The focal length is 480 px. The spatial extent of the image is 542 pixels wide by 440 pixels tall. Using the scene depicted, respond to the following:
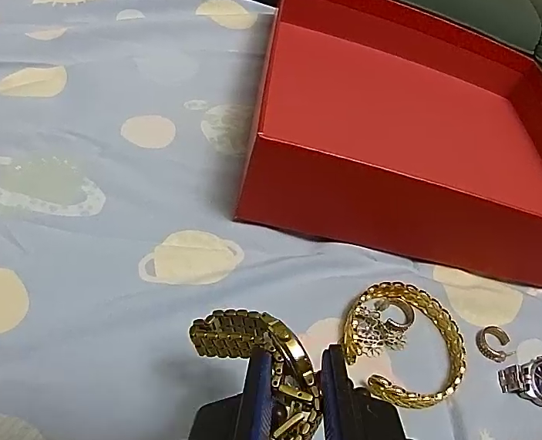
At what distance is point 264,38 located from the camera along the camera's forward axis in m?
0.352

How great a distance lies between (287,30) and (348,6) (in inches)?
2.10

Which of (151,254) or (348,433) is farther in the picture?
(151,254)

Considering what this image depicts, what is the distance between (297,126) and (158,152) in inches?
3.46

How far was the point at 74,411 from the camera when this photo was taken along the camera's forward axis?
0.146 metres

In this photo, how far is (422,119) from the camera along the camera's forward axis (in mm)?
333

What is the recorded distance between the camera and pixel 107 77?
0.901 ft

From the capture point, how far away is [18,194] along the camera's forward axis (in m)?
0.201

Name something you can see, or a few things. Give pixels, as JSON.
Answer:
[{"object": "gold watch", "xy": [256, 344]}]

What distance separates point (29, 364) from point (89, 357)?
0.91 inches

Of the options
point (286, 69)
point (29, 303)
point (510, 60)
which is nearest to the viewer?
point (29, 303)

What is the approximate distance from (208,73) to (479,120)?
0.218 m

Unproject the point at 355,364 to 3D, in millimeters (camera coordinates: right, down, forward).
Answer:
(34, 59, 186)

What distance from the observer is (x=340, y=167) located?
0.634 feet

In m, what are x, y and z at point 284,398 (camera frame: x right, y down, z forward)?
(0.003, 0.046, 0.118)

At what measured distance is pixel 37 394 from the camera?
0.146 metres

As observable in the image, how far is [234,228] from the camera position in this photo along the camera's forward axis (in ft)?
0.720

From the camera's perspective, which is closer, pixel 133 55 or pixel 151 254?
pixel 151 254
